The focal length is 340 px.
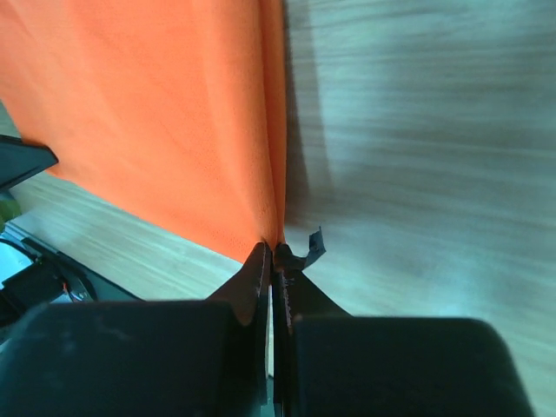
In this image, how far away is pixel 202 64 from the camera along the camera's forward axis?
0.132m

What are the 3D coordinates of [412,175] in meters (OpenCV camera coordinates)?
(0.044, -0.011, 0.112)

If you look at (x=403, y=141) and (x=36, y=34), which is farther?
(x=36, y=34)

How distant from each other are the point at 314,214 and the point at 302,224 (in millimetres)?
11

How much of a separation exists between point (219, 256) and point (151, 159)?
7.2 cm

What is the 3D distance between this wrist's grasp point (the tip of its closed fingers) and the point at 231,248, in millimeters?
42

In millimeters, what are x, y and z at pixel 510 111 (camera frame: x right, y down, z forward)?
(60, -25, 87)

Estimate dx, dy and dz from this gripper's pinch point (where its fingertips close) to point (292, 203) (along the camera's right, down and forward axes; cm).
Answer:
(0.9, -2.0, 0.3)

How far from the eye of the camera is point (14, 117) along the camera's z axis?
0.268 metres

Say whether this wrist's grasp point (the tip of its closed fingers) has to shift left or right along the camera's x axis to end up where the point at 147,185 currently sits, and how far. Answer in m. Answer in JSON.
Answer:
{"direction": "left", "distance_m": 0.079}

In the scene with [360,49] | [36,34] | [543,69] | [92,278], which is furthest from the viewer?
[92,278]

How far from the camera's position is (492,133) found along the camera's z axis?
0.092m

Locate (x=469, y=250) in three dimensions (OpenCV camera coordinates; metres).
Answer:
(0.064, 0.014, 0.114)

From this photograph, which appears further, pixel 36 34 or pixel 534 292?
pixel 36 34

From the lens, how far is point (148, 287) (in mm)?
333

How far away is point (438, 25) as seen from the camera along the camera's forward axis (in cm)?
8.6

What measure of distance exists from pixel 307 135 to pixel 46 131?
225 millimetres

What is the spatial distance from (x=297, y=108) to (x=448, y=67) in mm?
51

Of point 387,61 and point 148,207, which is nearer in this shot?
point 387,61

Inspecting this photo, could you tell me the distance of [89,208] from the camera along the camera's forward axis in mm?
313

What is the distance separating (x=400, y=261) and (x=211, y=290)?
157 millimetres

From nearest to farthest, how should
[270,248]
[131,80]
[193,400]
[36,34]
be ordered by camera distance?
[193,400]
[270,248]
[131,80]
[36,34]

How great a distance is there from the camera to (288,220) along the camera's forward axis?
6.26 inches

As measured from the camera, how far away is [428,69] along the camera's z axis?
93 millimetres

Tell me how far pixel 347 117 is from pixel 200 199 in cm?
9.6

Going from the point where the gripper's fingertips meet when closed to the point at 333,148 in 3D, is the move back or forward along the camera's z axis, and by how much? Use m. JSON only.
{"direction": "back", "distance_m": 0.025}

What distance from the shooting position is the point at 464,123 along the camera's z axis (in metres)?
0.095
